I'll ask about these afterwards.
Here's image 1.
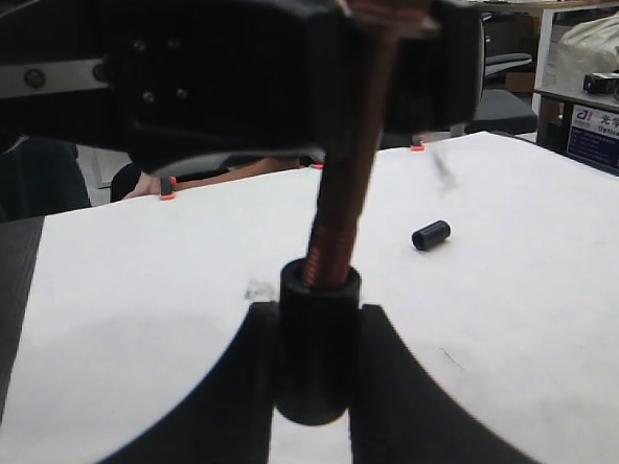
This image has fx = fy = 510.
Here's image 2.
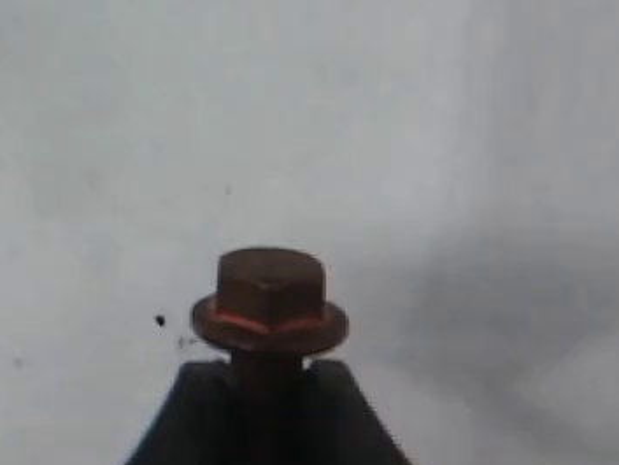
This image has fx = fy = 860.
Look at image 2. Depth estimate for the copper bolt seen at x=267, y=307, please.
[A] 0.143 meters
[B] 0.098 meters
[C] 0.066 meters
B

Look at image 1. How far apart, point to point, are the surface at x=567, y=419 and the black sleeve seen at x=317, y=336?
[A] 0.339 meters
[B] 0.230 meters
B

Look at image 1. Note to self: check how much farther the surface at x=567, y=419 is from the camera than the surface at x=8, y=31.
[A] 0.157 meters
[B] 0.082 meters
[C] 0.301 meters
A

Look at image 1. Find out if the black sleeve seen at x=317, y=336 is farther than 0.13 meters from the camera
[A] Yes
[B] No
B

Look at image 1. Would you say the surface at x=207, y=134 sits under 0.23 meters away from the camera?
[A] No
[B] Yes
B

